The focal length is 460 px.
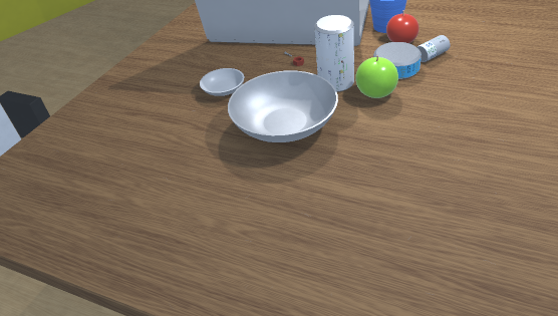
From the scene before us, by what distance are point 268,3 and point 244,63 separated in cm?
12.9

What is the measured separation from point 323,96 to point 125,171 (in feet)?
1.12

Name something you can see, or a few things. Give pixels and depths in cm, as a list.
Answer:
- bowl [283, 105]: 80.1 cm
- battery [434, 47]: 84.7 cm

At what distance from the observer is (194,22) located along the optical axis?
1102mm

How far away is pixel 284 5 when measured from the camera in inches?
35.27

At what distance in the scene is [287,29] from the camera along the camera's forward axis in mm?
941

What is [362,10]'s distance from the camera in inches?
40.50

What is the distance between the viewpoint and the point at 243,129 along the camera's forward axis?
0.70m

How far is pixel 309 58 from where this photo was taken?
91.9cm

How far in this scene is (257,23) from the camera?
3.105ft

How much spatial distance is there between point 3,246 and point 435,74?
0.74 metres

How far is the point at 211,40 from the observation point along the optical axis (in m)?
1.01

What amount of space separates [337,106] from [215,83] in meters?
0.25

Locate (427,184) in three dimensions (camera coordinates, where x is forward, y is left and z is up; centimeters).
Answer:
(63.7, -20.4, -3.5)

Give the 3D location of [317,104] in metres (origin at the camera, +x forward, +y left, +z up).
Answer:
(0.778, -0.066, 0.091)
